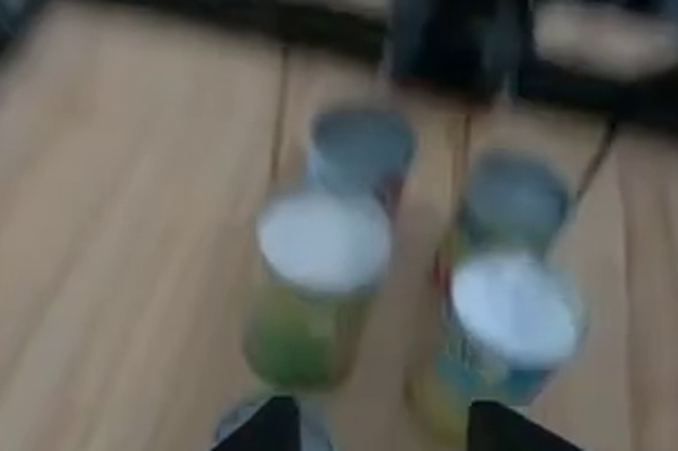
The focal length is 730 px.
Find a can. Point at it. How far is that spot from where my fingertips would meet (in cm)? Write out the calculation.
Where the fingertips would meet: at (400, 441), depth ≈ 11.0 cm
Can: at (324, 229), depth ≈ 35.6 cm
Forward = object depth - fingertip depth = 35.6 - 11.0 = 24.6 cm
Right of the fingertips ≈ -1.4 cm
Down from the fingertips ≈ -6.0 cm
Total distance = √(forward² + right² + down²) = √(24.6² + (-1.4)² + (-6.0)²) = 25.4 cm
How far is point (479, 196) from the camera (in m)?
0.425
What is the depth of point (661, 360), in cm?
51.9
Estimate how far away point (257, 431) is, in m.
0.091
